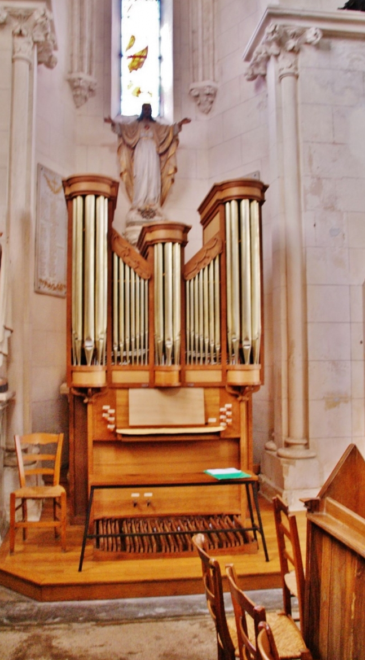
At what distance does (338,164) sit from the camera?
252 inches

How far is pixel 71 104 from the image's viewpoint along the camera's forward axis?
7954 mm

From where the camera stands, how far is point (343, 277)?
6337 mm

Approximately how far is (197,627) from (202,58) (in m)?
7.63

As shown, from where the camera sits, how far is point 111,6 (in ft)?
27.3

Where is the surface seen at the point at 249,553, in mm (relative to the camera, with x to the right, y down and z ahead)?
(549, 1843, 4597)

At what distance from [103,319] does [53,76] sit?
4307mm

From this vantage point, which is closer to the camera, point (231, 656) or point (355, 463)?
point (231, 656)

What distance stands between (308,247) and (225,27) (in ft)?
13.7

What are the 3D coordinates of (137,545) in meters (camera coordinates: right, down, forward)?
(-0.38, 1.80, 4.63)

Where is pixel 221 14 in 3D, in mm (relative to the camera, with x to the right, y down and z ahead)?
(594, -4801, 8300)

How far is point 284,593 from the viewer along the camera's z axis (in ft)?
10.2

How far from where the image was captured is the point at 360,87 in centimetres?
651

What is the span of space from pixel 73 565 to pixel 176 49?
7.52m

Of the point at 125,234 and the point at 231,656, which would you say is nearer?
the point at 231,656

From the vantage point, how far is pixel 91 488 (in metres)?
4.46

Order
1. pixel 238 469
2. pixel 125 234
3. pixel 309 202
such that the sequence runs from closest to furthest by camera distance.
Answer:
1. pixel 238 469
2. pixel 309 202
3. pixel 125 234

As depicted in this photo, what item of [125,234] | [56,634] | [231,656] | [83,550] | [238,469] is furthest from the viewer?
[125,234]

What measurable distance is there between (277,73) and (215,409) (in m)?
4.06

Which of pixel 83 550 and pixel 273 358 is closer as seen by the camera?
pixel 83 550

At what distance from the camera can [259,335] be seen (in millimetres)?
5161

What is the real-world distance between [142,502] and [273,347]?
255 centimetres

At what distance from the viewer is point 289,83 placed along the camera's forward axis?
20.9ft
